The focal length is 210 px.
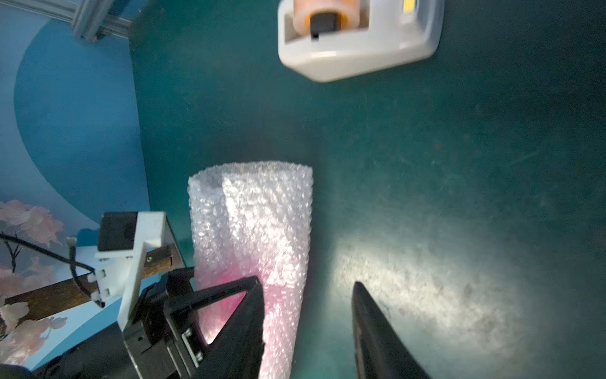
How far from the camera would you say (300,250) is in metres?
0.21

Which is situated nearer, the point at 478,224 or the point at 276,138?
the point at 478,224

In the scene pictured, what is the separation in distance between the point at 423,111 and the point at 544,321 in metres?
0.15

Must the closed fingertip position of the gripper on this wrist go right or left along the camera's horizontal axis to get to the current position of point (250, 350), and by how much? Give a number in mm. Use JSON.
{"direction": "left", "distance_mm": 19}

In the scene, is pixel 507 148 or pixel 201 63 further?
pixel 201 63

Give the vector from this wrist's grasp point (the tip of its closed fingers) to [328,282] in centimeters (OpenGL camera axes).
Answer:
(2.9, -5.3, -14.1)

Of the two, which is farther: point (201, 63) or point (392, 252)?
point (201, 63)

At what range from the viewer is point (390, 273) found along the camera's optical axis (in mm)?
192

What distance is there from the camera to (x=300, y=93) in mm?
227

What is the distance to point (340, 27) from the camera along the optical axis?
152 millimetres

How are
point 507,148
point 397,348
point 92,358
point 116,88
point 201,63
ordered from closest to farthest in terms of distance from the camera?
point 397,348
point 507,148
point 92,358
point 201,63
point 116,88

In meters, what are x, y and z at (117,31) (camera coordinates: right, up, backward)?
(-0.465, 0.354, -0.534)

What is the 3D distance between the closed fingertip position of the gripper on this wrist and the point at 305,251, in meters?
0.11

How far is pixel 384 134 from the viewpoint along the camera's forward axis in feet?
0.59

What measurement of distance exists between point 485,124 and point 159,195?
2.027 feet

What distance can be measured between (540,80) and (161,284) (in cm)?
33.2

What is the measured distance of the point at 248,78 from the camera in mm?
274

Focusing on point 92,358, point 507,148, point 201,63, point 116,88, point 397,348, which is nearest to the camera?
point 397,348

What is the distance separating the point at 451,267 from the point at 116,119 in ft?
2.44

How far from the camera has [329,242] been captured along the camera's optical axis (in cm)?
22.9

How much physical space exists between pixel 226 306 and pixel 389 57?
23.6 cm

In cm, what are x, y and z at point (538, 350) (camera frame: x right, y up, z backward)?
(15.5, -10.2, -13.9)

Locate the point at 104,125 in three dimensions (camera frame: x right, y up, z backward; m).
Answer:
(-0.500, 0.133, -0.536)

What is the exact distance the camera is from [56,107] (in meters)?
0.48

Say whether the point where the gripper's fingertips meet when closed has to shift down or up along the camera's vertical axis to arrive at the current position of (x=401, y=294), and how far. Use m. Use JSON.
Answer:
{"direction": "down", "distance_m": 0.042}

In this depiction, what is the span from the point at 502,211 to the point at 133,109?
2.491 ft

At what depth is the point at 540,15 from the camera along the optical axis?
12.0cm
